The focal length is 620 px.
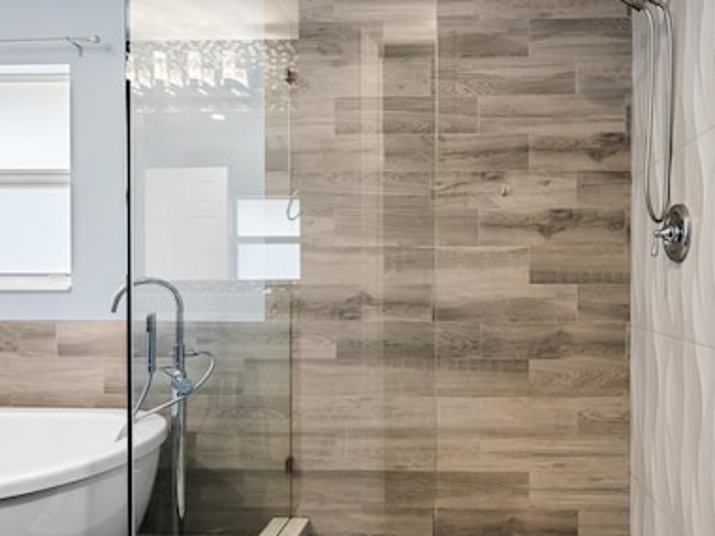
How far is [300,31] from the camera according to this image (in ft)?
5.35

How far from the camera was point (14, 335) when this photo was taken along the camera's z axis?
2878 millimetres

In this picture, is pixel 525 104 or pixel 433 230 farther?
pixel 525 104

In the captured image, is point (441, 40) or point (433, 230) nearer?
point (433, 230)

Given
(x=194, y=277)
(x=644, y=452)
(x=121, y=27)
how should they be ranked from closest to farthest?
(x=194, y=277) → (x=644, y=452) → (x=121, y=27)

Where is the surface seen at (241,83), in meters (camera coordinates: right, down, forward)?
(-0.29, -0.48, 1.71)

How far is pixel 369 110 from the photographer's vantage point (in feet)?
5.14

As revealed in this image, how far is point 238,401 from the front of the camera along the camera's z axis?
1.73 meters

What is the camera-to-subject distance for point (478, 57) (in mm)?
2441

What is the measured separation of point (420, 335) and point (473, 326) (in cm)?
88

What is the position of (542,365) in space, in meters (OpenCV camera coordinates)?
(0.74, 0.39, 2.38)

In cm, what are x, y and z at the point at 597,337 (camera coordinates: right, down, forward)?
(96, 28, 235)

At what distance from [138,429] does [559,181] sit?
1.72m

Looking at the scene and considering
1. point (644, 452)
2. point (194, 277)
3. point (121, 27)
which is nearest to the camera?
point (194, 277)

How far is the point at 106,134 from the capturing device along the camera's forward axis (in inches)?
113

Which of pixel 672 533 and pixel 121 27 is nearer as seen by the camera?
pixel 672 533

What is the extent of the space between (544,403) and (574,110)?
46.2 inches

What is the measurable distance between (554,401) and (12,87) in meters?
2.74

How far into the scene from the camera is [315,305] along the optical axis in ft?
5.27

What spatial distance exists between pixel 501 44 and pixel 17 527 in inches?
88.6

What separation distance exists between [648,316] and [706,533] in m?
0.79

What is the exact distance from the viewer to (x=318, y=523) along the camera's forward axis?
5.31ft

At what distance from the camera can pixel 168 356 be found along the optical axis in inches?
61.3
